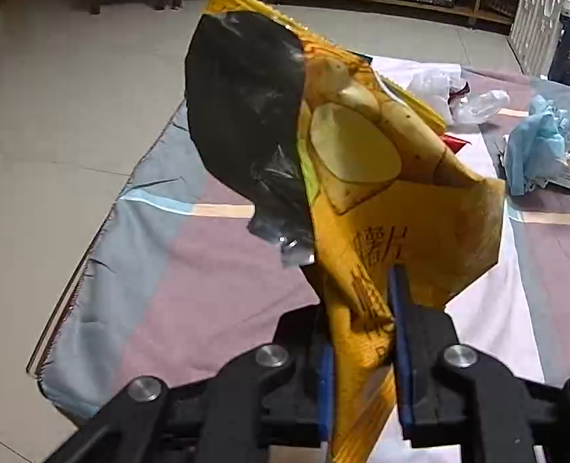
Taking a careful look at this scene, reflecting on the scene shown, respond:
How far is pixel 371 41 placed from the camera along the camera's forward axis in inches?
71.34

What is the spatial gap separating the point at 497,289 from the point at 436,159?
24.9 cm

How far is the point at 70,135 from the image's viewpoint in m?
1.369

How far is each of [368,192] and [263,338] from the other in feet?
0.673

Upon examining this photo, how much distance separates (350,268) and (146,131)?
4.628 ft

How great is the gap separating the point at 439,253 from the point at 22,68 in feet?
7.983

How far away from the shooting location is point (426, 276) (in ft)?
0.359

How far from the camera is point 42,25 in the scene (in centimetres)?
226.3

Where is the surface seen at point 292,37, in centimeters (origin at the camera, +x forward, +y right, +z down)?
(8.6, 0.1, -4.4)

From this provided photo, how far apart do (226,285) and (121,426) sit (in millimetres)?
245

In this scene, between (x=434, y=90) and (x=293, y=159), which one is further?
(x=434, y=90)

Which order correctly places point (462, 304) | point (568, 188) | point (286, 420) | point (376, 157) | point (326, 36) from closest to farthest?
1. point (286, 420)
2. point (376, 157)
3. point (462, 304)
4. point (568, 188)
5. point (326, 36)

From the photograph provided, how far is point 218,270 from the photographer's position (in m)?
0.317

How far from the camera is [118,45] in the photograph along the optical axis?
1888 millimetres

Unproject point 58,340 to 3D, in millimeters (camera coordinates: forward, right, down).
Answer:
(264, -169, 84)

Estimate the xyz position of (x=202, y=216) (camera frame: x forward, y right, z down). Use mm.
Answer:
(356, -72, -12)

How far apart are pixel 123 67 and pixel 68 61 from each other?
0.423 metres

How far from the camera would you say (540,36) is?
1375 millimetres

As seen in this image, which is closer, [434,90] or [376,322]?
[376,322]

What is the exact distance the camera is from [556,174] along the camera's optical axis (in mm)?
330

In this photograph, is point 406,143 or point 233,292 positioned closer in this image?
point 406,143

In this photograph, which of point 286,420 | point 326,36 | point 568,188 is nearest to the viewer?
point 286,420

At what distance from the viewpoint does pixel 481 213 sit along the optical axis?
0.097 meters
